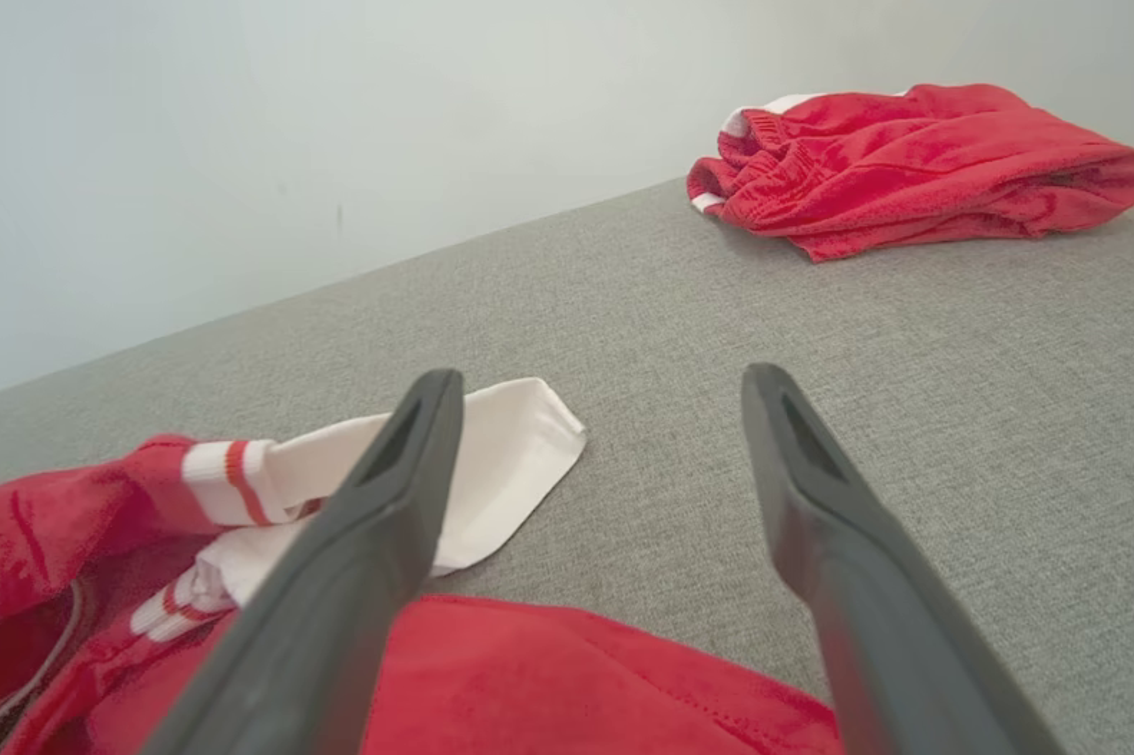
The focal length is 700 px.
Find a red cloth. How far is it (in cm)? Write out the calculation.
Pixel: (852, 174)
Edges: (689, 190), (1131, 148)
Size in pixels = sqrt((1131 - 689)**2 + (190 - 148)**2) = 444 px
True size ~ 20.7 cm
Depth = focal length * true size / size in pixels = 700 * 20.7 / 444 = 32.6 cm
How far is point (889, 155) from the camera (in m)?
0.312
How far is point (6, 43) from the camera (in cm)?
50.2
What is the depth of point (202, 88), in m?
0.540
